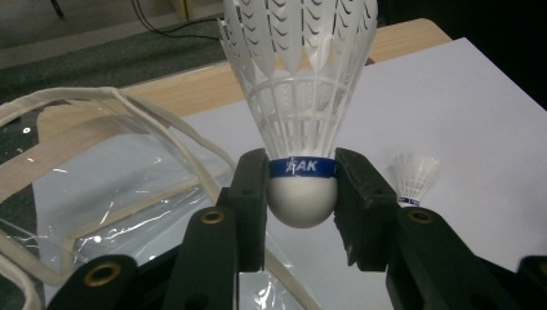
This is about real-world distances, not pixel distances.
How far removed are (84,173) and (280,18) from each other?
36.5 cm

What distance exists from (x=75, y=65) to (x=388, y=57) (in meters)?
1.322

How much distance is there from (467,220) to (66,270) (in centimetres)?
49.3

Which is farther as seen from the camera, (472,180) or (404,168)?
(472,180)

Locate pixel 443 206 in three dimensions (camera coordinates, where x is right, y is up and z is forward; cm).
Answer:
(24.0, -7.3, 39.0)

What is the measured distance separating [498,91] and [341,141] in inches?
14.03

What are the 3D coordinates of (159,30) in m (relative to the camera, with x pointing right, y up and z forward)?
(-0.577, 0.631, 1.414)

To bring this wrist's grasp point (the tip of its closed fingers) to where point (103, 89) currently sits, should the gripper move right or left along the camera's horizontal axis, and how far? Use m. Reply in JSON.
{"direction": "left", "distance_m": 0.129}

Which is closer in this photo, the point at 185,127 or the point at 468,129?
the point at 185,127

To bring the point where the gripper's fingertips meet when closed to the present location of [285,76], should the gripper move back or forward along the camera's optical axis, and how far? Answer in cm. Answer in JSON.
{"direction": "back", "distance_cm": 3.8}

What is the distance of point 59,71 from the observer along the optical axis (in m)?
1.211

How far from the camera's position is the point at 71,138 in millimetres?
264

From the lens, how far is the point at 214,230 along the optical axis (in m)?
0.065

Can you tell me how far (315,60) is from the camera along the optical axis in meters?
0.072

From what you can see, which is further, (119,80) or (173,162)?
(119,80)

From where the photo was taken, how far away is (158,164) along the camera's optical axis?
1.185 feet

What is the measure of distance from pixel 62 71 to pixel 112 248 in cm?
126.0

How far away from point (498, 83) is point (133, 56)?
1.381 metres

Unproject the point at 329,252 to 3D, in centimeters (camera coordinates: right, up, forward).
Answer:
(6.9, -11.9, 33.7)

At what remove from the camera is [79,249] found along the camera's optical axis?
302 millimetres

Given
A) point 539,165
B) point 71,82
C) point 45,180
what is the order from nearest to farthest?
point 45,180 → point 539,165 → point 71,82

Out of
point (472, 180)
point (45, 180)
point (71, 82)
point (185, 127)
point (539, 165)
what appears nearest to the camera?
point (185, 127)

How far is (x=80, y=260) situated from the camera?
0.975ft

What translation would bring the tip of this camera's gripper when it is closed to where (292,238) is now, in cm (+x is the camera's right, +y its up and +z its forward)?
(1.3, -9.5, 22.7)

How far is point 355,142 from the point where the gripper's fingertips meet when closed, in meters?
0.331

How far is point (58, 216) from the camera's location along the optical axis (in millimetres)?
317

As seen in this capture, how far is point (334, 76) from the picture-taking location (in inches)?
2.92
